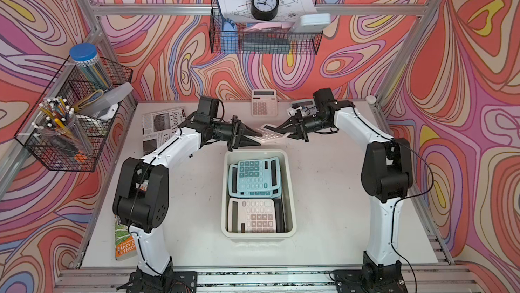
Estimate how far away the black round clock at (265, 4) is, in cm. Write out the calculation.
Endpoints: (251, 4), (279, 4)
Physical span ≈ 8.6 cm
Span in pixels = 279 - 251 = 28 px
Focal length ≈ 260 px
Depth = focal length × physical span / span in pixels = 260 × 8.6 / 28 = 79.9 cm
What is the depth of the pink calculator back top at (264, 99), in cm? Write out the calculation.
Endpoints: (251, 99), (277, 99)
Physical span ≈ 12.4 cm
Span in pixels = 277 - 251 = 26 px
Depth = focal length × physical span / span in pixels = 260 × 12.4 / 26 = 124.0 cm
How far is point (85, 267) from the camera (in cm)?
79.0
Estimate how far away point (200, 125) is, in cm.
69.9
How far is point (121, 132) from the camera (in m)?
1.159
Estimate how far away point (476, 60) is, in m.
0.736
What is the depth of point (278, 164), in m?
0.861
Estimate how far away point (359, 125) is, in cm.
65.7
